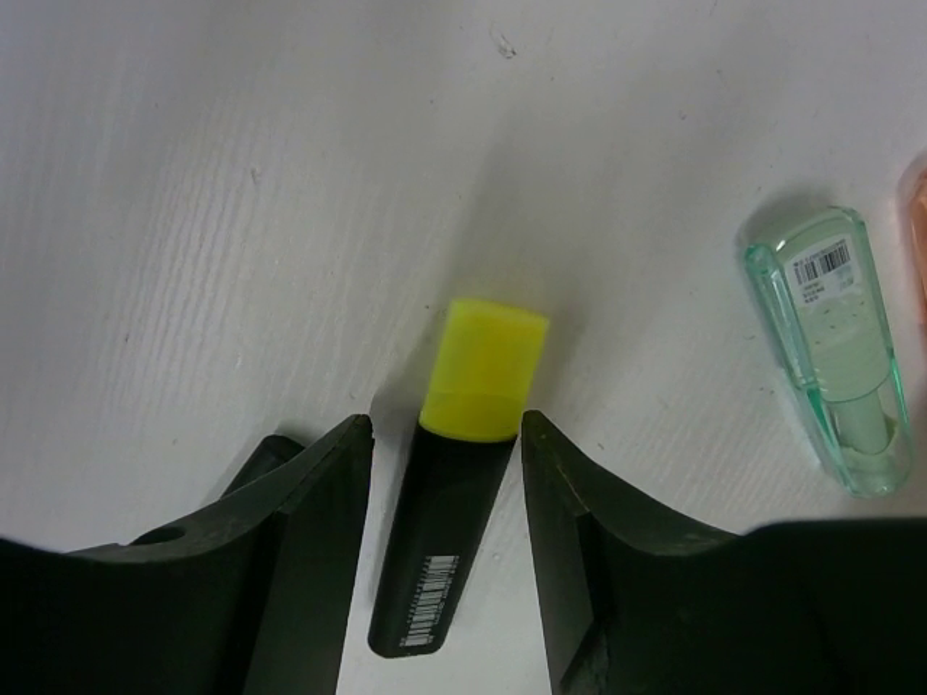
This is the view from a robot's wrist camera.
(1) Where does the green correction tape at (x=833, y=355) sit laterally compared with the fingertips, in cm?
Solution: right 10
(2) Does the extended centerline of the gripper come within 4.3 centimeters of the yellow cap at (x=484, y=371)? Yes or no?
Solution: Yes
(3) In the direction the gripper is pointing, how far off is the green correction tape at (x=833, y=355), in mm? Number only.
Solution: 9
